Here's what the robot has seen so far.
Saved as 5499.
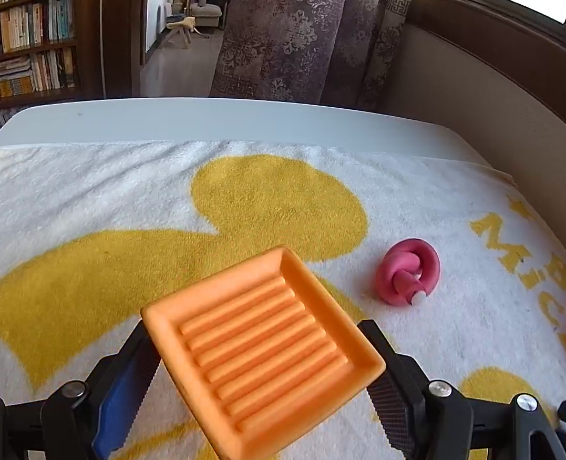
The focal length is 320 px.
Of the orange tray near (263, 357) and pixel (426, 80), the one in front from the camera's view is the orange tray near (263, 357).
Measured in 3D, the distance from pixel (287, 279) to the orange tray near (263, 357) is three centimetres.
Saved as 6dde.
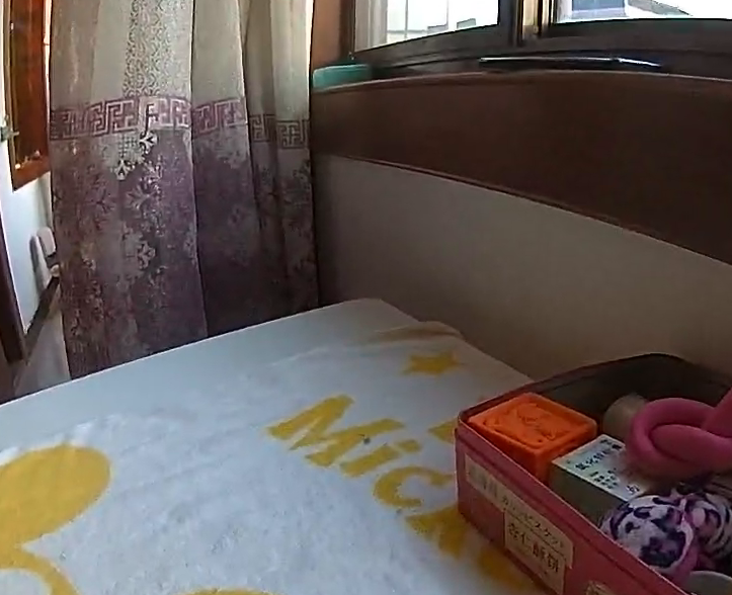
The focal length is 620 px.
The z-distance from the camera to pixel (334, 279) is one hundred eleven centimetres.
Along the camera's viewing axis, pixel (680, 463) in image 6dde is twenty-five centimetres out.
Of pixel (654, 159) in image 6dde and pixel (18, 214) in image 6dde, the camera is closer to pixel (654, 159) in image 6dde.
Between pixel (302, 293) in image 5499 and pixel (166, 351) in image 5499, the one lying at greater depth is pixel (302, 293) in image 5499.
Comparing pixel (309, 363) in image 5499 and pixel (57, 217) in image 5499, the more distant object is pixel (57, 217) in image 5499.
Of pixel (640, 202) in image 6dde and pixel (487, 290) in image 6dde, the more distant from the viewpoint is pixel (487, 290) in image 6dde.
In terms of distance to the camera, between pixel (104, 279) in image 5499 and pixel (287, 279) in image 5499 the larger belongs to pixel (104, 279) in image 5499.
